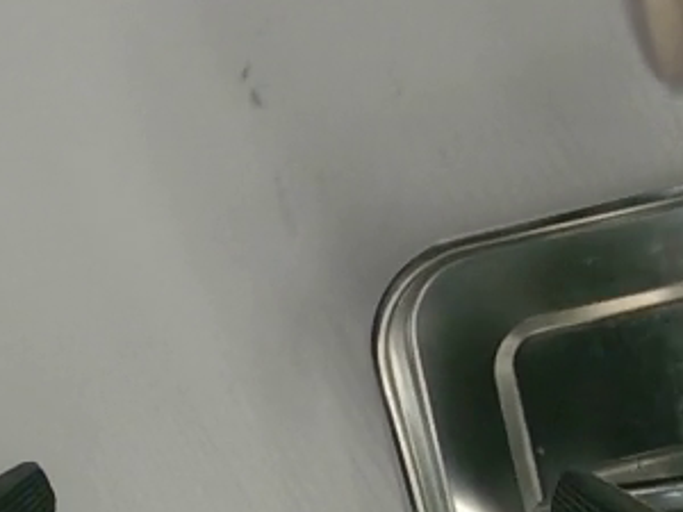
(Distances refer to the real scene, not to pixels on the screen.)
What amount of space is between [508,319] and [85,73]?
0.511 ft

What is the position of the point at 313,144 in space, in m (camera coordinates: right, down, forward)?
(-0.009, -0.034, 0.283)

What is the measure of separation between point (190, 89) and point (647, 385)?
6.68 inches

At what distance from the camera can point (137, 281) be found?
29.4cm

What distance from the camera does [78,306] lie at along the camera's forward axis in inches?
11.70

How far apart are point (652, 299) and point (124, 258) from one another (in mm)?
168

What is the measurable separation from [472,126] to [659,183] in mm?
57

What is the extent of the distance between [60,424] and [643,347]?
0.638 ft

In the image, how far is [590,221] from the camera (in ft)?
0.90

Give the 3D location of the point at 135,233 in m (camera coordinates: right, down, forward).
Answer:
(-0.068, -0.007, 0.293)

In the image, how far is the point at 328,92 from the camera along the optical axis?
28.1 centimetres

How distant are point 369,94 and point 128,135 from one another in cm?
7.8

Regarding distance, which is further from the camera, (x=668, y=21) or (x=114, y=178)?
(x=114, y=178)

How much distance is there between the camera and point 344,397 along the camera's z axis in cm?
28.7

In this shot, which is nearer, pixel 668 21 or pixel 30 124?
pixel 668 21

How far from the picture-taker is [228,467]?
0.964 feet

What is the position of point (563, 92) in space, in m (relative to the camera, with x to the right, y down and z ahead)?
(0.065, -0.047, 0.272)

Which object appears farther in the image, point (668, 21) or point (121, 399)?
point (121, 399)

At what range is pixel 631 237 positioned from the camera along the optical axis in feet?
0.89

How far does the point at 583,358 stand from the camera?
0.28 m

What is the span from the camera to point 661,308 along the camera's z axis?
27.2cm
